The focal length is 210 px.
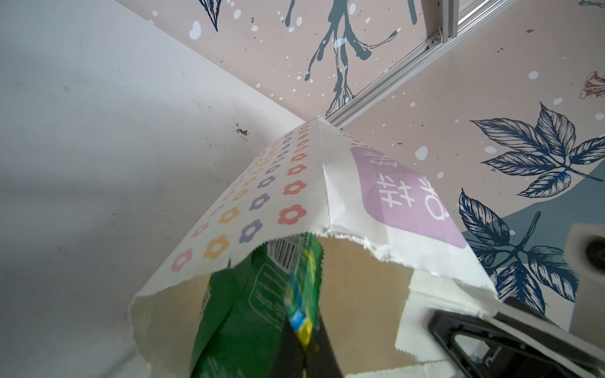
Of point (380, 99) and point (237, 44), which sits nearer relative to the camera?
point (237, 44)

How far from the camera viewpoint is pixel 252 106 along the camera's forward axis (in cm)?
44.4

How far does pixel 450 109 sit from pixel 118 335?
2.262ft

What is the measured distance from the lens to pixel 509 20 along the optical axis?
484mm

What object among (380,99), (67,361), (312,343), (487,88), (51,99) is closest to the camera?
(312,343)

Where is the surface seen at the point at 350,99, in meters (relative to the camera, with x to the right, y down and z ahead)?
(0.155, -0.249, 0.664)

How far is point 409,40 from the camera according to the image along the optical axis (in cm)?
54.4

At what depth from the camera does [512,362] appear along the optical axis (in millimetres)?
145

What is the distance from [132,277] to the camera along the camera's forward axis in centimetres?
17.0

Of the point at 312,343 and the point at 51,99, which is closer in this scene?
the point at 312,343

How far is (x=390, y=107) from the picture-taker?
624mm

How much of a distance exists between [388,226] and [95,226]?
0.213m

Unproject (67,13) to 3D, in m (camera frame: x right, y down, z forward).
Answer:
(-0.246, -0.168, 0.223)

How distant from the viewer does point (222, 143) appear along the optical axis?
0.323 metres

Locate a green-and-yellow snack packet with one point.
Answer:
[262, 294]

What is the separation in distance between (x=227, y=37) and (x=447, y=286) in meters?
0.468

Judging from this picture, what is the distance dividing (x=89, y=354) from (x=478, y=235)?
632 millimetres

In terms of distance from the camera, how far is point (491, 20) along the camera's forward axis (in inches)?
19.82
